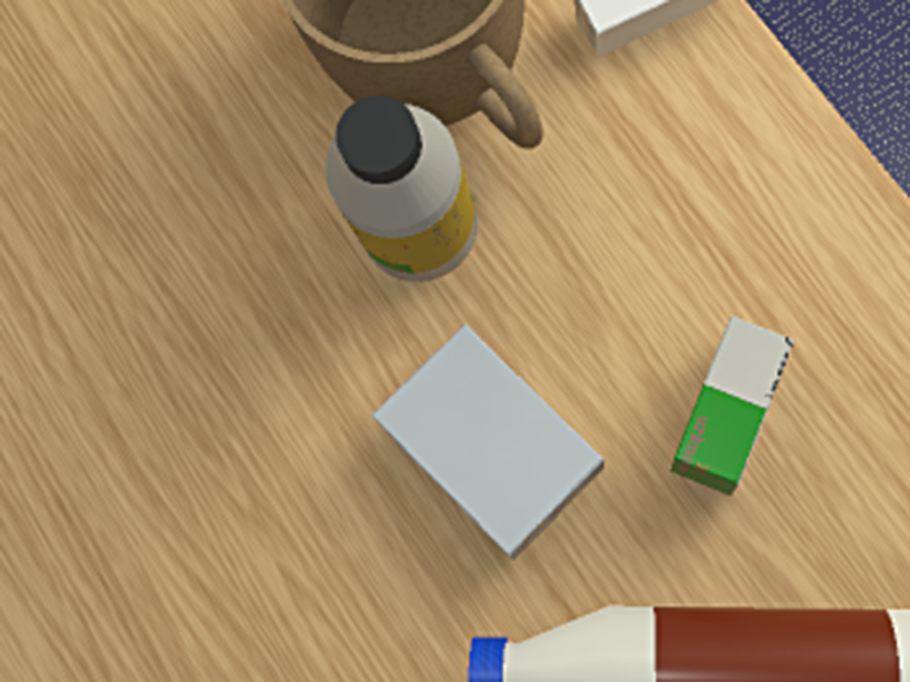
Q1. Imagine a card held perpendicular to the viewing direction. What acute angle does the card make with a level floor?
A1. around 15°

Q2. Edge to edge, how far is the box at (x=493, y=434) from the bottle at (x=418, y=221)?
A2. around 3.1 cm

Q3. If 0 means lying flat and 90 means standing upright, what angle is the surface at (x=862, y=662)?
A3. around 16°

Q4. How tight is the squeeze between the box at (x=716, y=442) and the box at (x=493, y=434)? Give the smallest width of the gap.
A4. around 2.7 cm

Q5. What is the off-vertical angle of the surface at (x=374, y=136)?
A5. around 90°

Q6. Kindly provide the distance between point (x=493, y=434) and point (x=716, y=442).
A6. around 8.9 cm

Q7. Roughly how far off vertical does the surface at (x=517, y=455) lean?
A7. around 90°

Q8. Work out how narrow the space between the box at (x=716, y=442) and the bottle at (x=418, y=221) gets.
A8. around 11.6 cm

